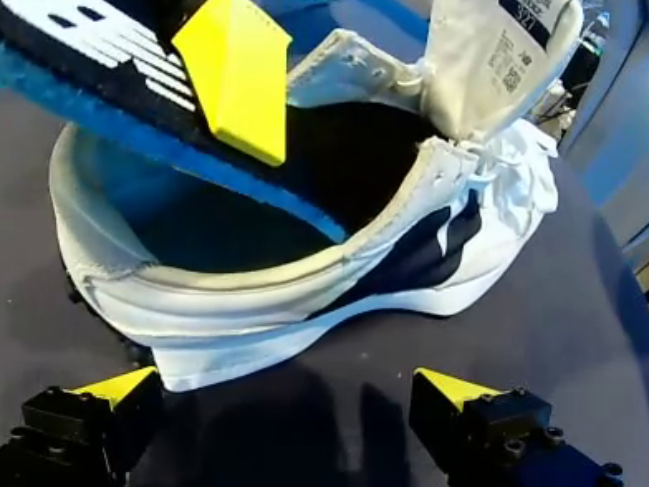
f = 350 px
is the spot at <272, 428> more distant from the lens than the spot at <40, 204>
no
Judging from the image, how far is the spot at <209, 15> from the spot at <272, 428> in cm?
16.6 cm
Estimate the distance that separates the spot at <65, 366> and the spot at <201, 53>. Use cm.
17.7 cm
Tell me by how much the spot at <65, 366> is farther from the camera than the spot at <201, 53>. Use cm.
8.0 cm
